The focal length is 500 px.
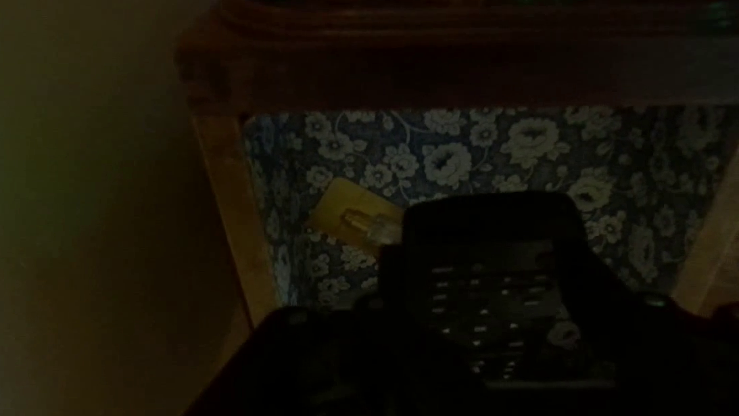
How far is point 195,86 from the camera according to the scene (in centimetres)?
13.9

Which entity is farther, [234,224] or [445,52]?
[234,224]

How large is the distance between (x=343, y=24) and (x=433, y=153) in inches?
3.25

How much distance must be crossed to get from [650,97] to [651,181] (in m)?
0.069

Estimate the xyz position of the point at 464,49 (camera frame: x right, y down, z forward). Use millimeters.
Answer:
(25, -42, 129)

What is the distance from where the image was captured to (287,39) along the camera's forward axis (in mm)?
134

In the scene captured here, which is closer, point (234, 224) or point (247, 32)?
point (247, 32)

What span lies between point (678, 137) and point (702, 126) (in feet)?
0.044

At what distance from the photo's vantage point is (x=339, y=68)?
0.134 meters

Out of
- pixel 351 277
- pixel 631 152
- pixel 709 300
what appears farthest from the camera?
pixel 709 300

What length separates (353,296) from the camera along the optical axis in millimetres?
260

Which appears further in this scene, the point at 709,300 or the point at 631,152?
the point at 709,300

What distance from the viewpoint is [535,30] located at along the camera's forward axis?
13.0cm

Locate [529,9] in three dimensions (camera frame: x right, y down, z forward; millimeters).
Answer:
(45, -56, 137)

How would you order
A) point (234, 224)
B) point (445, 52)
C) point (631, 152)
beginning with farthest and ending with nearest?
point (631, 152) > point (234, 224) > point (445, 52)

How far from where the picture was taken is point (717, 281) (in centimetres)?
29.2

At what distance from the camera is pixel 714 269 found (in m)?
0.170

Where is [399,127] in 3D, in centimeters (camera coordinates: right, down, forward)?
(1.2, -3.3, 20.0)

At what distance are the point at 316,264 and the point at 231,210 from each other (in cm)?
9.0

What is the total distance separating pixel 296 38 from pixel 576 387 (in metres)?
0.107

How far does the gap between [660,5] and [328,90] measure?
9.6cm

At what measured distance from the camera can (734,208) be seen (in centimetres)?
15.4

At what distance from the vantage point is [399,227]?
22.8 centimetres
